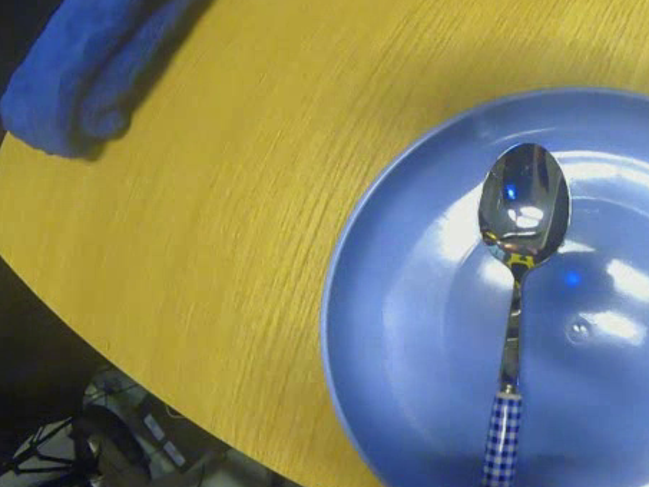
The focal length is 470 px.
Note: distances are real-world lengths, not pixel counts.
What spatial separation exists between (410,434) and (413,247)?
3.42 inches

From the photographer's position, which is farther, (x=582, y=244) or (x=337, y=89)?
(x=337, y=89)

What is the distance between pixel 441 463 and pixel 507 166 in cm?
13.7

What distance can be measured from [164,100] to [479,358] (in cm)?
26.1

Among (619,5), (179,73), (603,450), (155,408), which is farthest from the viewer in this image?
(155,408)

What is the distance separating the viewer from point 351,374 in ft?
0.573

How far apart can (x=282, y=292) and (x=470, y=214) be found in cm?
9.8

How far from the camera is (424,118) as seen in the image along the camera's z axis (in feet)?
0.668

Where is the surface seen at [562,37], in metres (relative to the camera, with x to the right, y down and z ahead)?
(0.097, -0.116, 0.181)

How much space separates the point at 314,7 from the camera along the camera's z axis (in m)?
0.244

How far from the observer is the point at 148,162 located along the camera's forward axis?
0.282m

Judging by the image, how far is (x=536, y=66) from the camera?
0.606 ft

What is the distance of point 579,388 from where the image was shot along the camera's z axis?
0.155 m

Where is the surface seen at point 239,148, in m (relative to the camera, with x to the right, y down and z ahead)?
(-0.048, -0.058, 0.247)

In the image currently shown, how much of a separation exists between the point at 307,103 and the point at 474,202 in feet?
0.357

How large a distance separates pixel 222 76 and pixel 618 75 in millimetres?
211

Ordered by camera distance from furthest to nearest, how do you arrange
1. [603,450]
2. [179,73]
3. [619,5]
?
[179,73]
[619,5]
[603,450]

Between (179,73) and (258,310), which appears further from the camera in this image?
(179,73)

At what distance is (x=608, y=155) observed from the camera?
0.157m

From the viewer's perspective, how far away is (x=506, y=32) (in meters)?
0.193

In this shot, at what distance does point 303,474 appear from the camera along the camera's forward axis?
215 mm

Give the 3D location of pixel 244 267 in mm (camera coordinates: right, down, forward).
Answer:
(-41, 12, 236)
